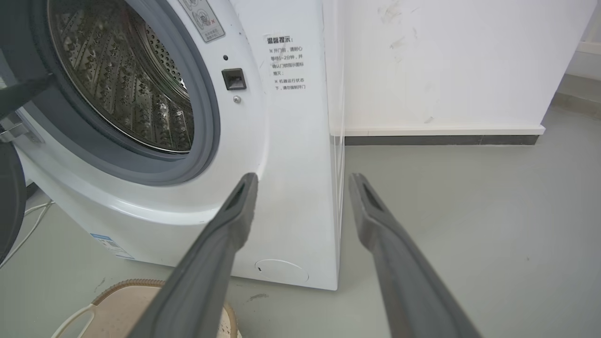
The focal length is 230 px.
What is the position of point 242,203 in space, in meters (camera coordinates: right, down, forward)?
(-0.022, 0.014, 0.089)

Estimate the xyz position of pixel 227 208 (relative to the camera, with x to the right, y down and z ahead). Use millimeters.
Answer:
(-28, 16, 89)

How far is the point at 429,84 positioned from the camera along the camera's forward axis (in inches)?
29.18

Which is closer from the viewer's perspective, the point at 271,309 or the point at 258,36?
the point at 258,36

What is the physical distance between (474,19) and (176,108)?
2.753 ft

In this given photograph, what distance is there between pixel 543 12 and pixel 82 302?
4.664 feet

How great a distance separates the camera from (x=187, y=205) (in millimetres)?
418

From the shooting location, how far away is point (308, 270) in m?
0.455

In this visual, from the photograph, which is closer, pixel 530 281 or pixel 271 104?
pixel 271 104

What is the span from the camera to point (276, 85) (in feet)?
0.730

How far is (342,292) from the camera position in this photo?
0.513m

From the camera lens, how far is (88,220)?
50.2 cm

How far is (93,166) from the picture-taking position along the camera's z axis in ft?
1.290

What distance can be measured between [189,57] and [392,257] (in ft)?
0.864

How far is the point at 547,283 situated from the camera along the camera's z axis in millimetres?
454

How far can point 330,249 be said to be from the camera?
0.392m

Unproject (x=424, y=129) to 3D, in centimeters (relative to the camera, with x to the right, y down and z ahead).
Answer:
(45.4, -13.3, 82.9)

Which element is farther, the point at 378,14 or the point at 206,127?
the point at 378,14

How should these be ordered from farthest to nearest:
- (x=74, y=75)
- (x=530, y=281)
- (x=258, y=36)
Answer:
(x=530, y=281) → (x=74, y=75) → (x=258, y=36)

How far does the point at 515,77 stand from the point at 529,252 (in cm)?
51.2

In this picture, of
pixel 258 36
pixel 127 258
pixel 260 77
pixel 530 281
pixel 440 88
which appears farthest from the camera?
pixel 440 88

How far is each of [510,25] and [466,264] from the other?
0.646 m

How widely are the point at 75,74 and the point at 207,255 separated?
0.547 metres
